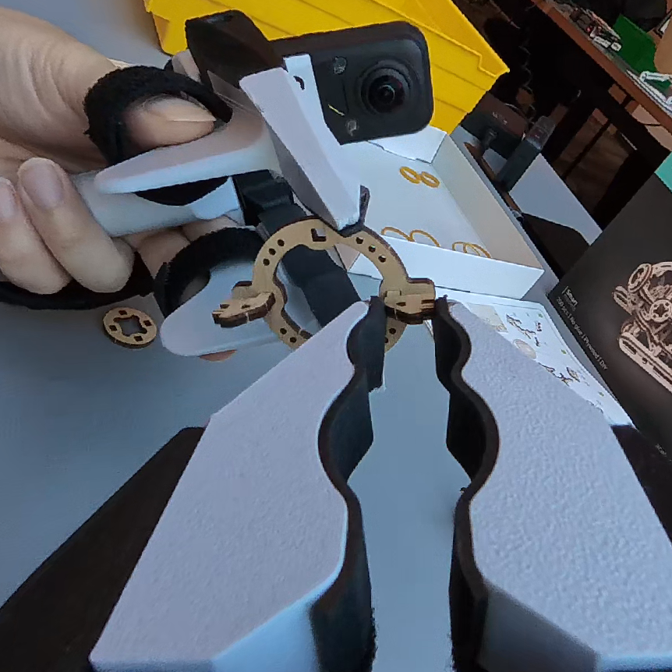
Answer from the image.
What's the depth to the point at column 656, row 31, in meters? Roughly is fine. Approximately 3.02 meters.
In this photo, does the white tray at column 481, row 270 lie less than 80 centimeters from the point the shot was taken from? yep
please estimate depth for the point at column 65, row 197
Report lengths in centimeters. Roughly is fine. Maybe 21 centimeters.
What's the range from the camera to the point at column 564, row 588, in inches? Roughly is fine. Its depth is about 3 inches.
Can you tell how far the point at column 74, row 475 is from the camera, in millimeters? Roughly 235 millimeters from the viewpoint.
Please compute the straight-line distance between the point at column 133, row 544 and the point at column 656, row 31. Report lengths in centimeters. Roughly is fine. Approximately 372 centimeters.
